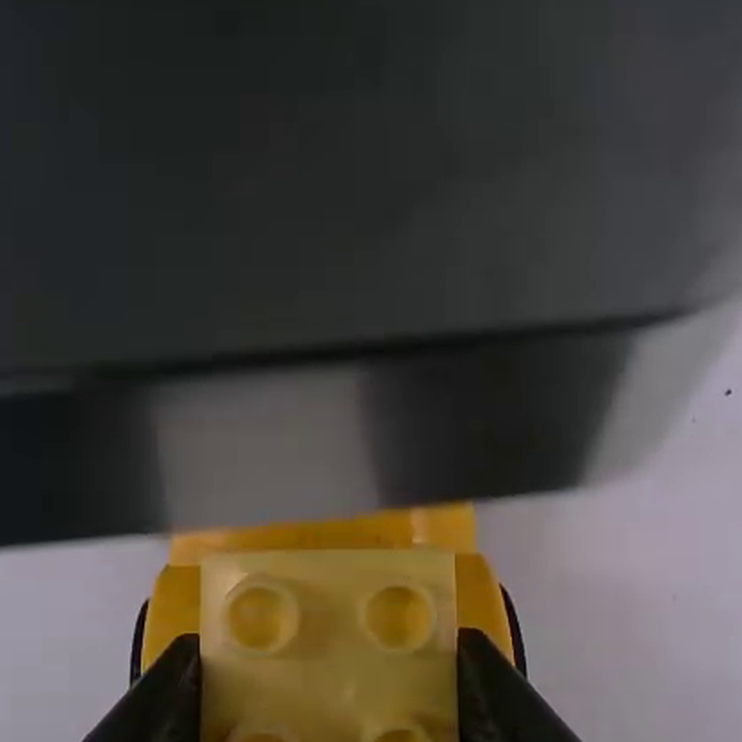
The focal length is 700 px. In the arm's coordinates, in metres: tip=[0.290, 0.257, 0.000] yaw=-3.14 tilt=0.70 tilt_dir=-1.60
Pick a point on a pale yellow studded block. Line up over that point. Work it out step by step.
Pale yellow studded block: at (329, 650)
Going straight down, the gripper lands at: (333, 673)
Offset right in the image: about -0.001 m
Offset up in the image: about 0.004 m
Image right, in the arm's axes = (cos(yaw), sin(yaw)) = (cos(-3.14), sin(-3.14)) = (-1.000, -0.002)
Image up, in the arm's axes = (-sin(yaw), cos(yaw)) = (0.002, -1.000)
Move = offset right * image right + offset up * image up = -0.001 * (-1.000, -0.002) + 0.004 * (0.002, -1.000) = (0.001, -0.004) m
Goal = tip + move = (0.290, 0.257) + (0.001, -0.004) = (0.291, 0.253) m
Distance to move = sqrt(0.001^2 + (-0.004)^2) = 0.004 m
Lined up before moving (within 0.02 m)? 0.004 < 0.02, so yes
